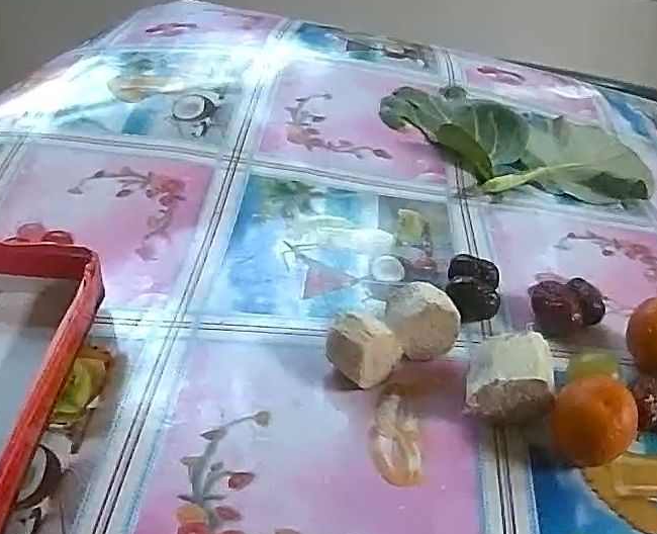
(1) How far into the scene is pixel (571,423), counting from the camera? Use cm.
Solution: 21.9cm.
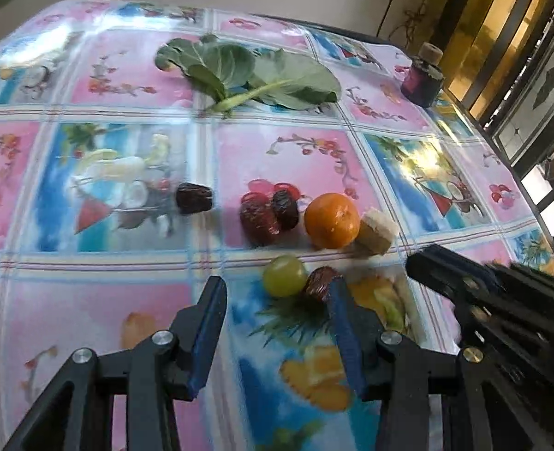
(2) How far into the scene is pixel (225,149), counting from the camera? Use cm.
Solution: 22.2cm.
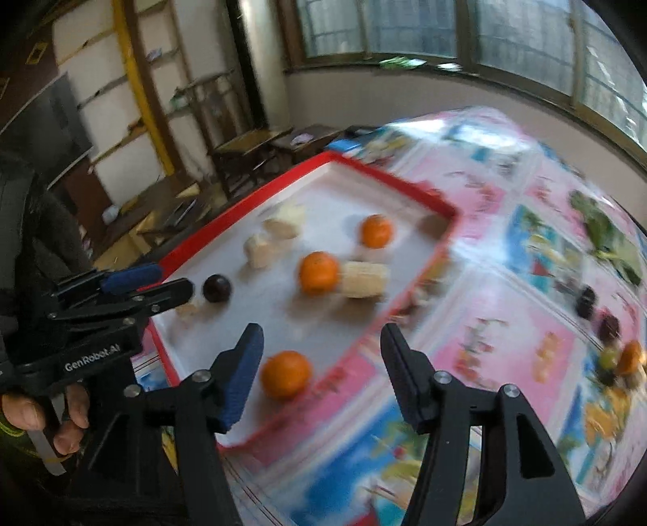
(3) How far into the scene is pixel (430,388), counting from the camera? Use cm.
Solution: 7.1cm.
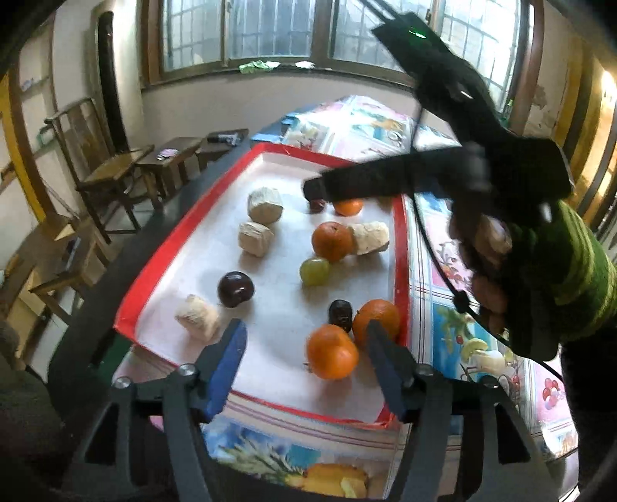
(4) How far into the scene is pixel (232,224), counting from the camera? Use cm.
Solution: 23.9cm.
